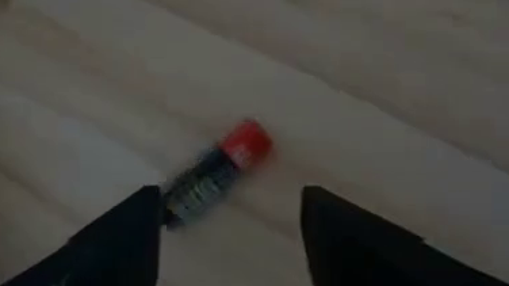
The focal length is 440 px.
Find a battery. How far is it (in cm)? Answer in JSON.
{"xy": [195, 190], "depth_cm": 15.5}
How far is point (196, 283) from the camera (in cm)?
16.2
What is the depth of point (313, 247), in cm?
9.8
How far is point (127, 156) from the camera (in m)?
0.17
